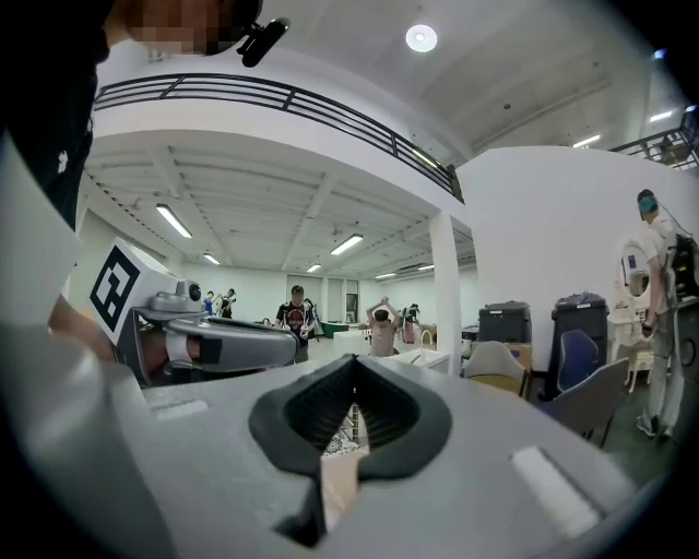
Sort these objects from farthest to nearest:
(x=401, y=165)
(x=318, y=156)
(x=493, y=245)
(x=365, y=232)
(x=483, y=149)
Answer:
(x=483, y=149), (x=365, y=232), (x=493, y=245), (x=401, y=165), (x=318, y=156)

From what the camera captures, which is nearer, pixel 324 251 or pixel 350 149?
pixel 350 149

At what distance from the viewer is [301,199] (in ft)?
6.99

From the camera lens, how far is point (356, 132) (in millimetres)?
1723

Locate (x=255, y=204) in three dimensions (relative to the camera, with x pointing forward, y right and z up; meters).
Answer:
(2.141, -1.463, 1.035)

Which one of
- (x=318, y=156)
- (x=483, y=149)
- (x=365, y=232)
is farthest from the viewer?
(x=483, y=149)

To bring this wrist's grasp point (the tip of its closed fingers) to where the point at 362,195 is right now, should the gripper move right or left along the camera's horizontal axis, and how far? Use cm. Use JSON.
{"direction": "right", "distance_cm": 13.1}

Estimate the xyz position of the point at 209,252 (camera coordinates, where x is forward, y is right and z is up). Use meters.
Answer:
(3.908, -4.222, 0.622)

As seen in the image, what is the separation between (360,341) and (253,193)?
3988 mm

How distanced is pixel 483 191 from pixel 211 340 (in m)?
3.40

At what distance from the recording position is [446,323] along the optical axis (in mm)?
1785

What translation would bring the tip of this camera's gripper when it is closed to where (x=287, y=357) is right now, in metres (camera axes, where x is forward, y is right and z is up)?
(0.031, -0.054, -0.025)

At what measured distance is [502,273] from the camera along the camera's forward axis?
1889 mm

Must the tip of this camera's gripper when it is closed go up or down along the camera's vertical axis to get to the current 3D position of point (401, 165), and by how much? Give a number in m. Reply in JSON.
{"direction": "up", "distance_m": 1.324}

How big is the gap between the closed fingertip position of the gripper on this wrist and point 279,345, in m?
0.07

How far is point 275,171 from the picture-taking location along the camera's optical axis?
1.58 meters

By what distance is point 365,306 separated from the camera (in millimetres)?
5666

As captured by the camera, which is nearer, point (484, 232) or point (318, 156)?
point (318, 156)

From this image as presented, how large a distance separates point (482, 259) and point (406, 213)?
142.2 centimetres

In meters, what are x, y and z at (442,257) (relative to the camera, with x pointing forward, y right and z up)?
(1.935, 1.144, 0.214)

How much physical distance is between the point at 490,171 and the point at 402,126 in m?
2.00

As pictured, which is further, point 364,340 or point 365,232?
point 364,340

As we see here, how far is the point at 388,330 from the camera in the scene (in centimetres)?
244.6

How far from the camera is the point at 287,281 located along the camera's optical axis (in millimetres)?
5297

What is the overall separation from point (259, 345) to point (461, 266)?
18.684ft

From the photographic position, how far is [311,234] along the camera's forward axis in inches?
130.69

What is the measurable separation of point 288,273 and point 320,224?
3013 mm
